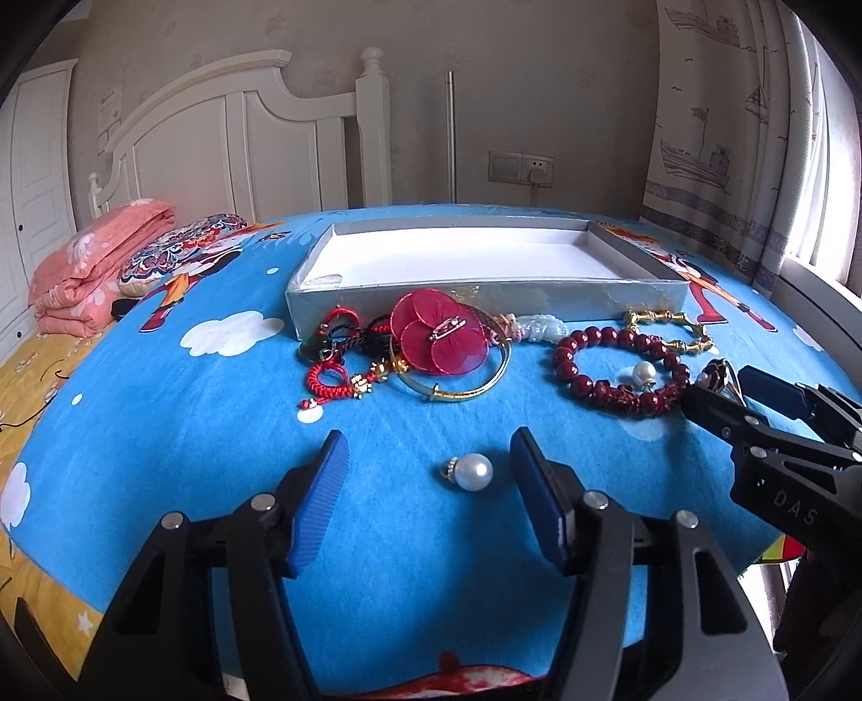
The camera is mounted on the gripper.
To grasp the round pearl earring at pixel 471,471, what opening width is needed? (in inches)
0.6 inches.
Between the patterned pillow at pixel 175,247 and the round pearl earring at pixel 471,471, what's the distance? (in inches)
29.8 inches.
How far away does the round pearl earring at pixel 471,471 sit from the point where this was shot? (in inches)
4.3 inches.
